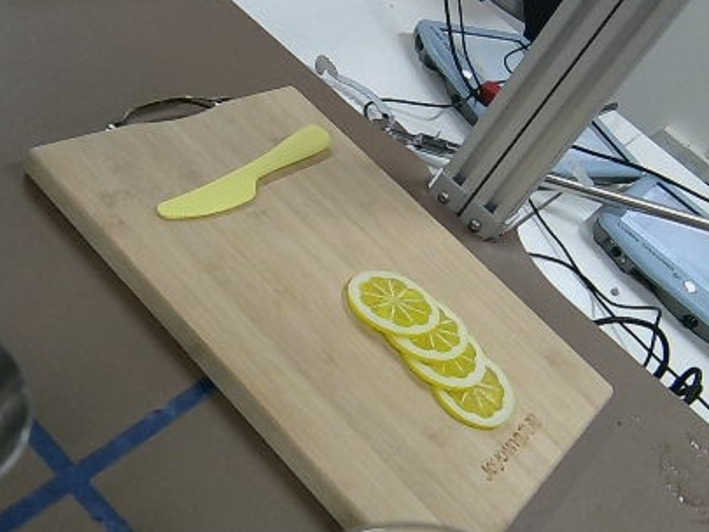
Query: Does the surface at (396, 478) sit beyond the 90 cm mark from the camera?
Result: No
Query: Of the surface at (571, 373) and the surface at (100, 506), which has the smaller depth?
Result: Looks like the surface at (100, 506).
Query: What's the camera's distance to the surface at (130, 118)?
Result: Depth: 54.0 cm.
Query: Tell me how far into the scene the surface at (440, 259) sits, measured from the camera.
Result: Roughly 56.3 cm from the viewpoint.
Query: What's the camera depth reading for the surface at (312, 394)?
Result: Looks like 42.7 cm.
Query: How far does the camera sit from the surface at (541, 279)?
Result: I'd say 62.8 cm.
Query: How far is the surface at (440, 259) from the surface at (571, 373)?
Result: Estimated: 11.6 cm.
